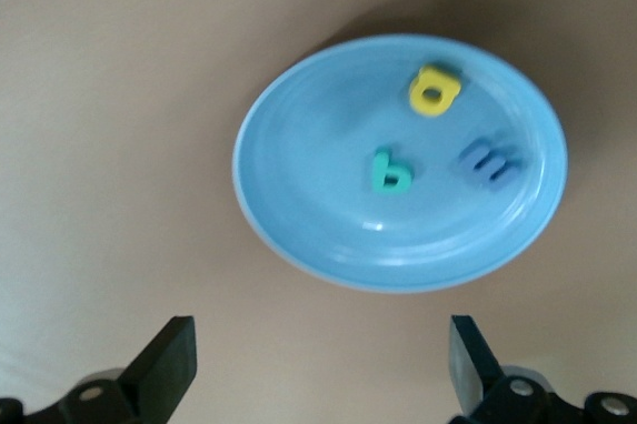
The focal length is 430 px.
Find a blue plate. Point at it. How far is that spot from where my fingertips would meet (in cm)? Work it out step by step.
Where the fingertips would meet: pixel (324, 325), depth ≈ 16.4 cm
Blue plate: pixel (292, 213), depth ≈ 29.3 cm
Ahead = object depth - fingertip depth = 29.3 - 16.4 = 12.9 cm
Right of the fingertips ≈ -2.9 cm
Down from the fingertips ≈ -2.7 cm
Total distance = √(ahead² + right² + down²) = √(12.9² + (-2.9)² + (-2.7)²) = 13.5 cm
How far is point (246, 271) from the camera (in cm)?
35.4
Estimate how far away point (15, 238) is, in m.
0.346
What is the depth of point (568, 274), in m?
0.336
